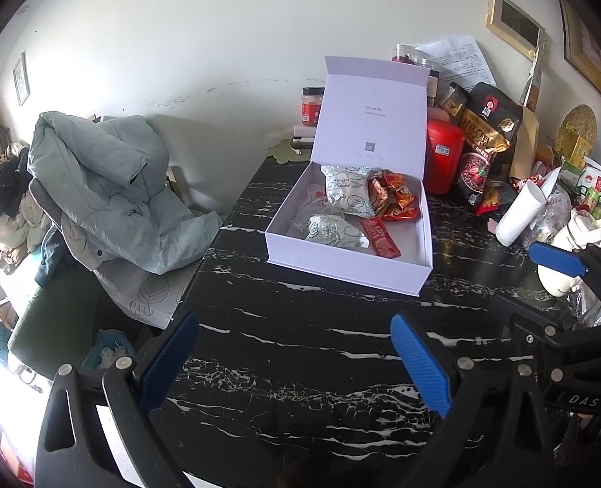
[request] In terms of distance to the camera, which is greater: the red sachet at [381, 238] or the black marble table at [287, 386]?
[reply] the red sachet
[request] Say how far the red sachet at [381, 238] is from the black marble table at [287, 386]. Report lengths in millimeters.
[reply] approximately 254 mm
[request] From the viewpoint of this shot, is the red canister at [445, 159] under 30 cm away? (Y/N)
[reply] N
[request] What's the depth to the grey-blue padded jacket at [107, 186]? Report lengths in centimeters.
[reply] approximately 54.6 cm
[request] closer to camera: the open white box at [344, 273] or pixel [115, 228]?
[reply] the open white box at [344, 273]
